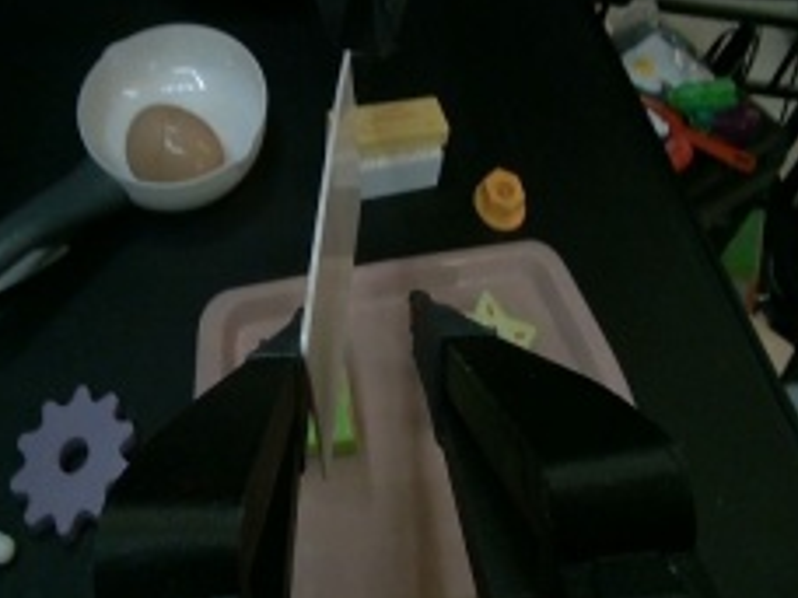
At its longest, the brown ball measures roughly 5.6 cm.
In camera coordinates, the purple gear has a depth of 26.9 cm.
The camera is separated from the pink board by 25.4 cm.
